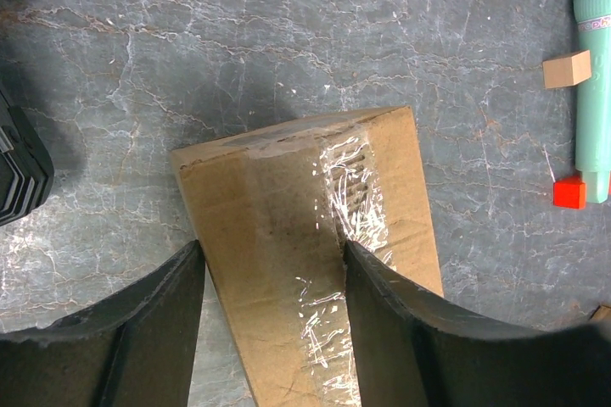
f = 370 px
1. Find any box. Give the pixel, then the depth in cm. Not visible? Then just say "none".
[287, 186], 13 centimetres
